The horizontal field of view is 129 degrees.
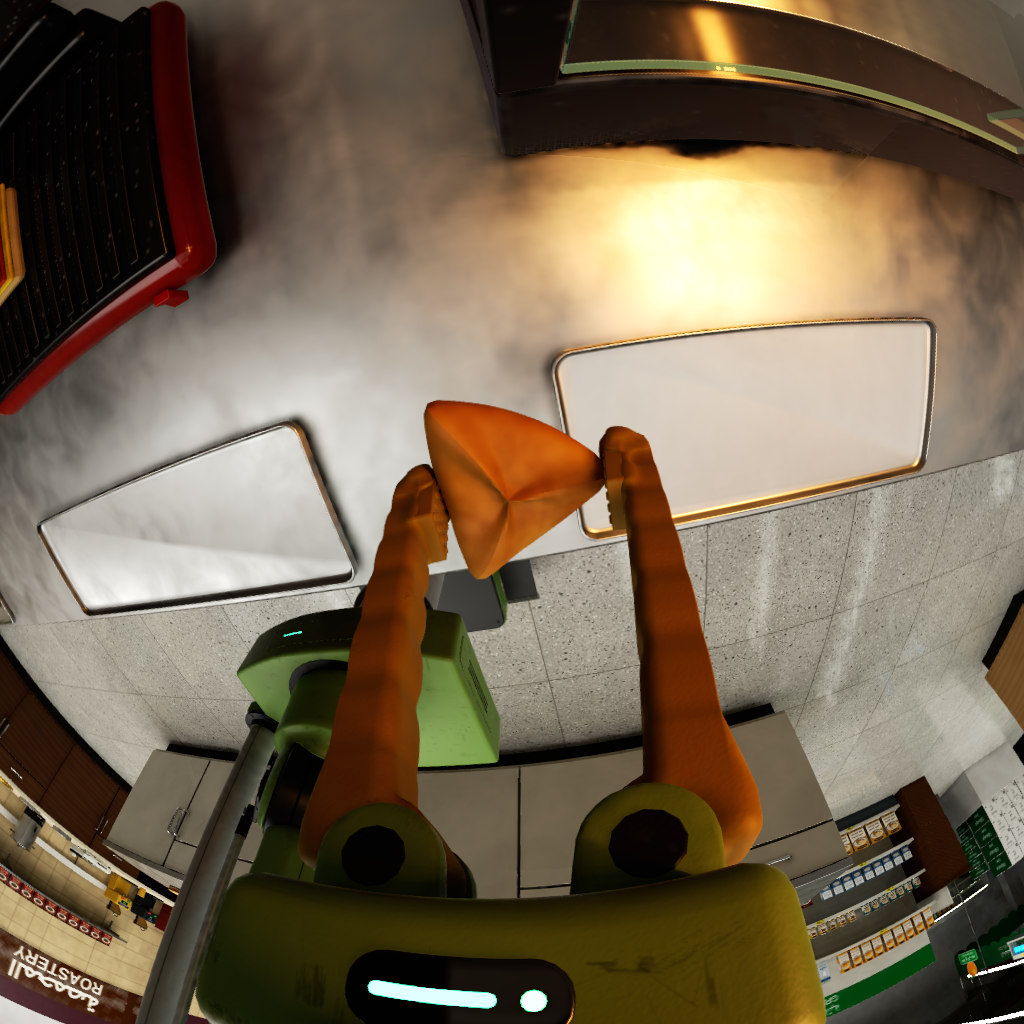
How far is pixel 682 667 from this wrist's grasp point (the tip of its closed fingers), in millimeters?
115

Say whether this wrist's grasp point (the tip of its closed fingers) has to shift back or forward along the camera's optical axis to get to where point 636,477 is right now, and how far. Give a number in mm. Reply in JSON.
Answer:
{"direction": "back", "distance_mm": 41}

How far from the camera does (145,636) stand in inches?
65.18

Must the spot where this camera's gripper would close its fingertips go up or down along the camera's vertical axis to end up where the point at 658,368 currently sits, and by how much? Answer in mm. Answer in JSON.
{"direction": "up", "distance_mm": 71}

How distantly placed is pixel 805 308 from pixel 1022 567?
3102 mm

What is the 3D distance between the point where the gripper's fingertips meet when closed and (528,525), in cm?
1.9

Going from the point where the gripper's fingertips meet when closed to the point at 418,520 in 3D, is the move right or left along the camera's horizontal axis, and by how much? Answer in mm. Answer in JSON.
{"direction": "left", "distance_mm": 33}

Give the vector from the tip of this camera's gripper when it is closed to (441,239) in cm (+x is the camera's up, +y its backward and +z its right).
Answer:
(13.8, -4.7, -4.3)

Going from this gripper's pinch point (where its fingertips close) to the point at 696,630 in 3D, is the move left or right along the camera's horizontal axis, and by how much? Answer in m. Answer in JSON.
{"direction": "right", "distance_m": 0.029}

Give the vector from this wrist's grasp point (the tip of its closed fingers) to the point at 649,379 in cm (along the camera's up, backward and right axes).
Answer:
(6.5, -8.1, 7.7)

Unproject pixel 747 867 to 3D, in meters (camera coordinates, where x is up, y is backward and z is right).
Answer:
(-0.031, -0.027, 0.020)

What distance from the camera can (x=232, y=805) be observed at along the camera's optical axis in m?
0.501

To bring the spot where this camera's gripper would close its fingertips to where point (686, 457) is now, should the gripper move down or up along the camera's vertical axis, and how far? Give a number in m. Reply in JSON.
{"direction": "up", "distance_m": 0.022}

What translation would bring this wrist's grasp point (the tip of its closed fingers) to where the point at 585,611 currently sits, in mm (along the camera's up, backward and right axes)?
(-345, -1310, 241)

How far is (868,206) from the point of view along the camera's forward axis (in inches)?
7.41

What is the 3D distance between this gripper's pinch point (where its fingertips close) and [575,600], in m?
1.339

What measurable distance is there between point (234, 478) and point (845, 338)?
0.436m

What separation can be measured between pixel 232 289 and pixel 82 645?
9.771ft

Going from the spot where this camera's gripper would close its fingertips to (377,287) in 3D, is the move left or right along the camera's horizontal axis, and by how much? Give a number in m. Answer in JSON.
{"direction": "left", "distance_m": 0.081}

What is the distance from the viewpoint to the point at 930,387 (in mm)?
237
